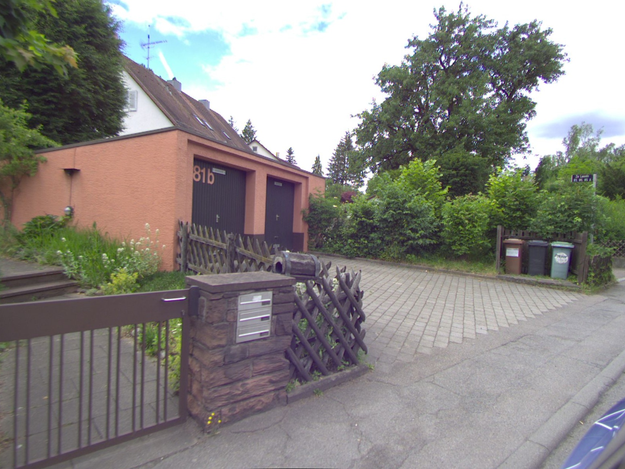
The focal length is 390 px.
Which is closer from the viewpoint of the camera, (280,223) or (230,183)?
(230,183)

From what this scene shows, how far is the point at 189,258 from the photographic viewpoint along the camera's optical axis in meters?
6.56

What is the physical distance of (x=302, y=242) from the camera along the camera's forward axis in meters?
12.4

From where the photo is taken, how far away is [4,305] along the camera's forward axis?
5375 millimetres

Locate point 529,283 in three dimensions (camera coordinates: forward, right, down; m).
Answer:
(9.63, 5.25, 1.15)

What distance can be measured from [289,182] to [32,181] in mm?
6581

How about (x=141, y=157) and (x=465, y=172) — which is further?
(x=465, y=172)

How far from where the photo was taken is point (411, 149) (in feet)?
74.0

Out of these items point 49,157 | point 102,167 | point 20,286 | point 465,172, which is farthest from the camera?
point 465,172

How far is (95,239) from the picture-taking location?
277 inches

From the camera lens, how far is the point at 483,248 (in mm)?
11994

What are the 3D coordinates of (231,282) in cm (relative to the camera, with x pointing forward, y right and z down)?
(496, -104, 60)

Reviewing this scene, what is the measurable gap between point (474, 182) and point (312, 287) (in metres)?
12.5

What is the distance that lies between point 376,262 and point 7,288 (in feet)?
27.8

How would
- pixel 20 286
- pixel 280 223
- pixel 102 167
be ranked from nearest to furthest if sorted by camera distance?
pixel 20 286
pixel 102 167
pixel 280 223

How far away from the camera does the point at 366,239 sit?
38.7 feet

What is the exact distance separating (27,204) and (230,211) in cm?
444

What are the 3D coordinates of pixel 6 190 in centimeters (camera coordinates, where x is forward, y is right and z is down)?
(862, -704, -98)

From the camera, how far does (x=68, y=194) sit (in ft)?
25.8

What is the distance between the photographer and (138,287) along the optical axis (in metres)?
6.28

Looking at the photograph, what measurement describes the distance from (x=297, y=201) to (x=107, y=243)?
6288mm

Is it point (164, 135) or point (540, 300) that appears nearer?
point (164, 135)

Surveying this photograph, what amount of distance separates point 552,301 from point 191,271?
696cm
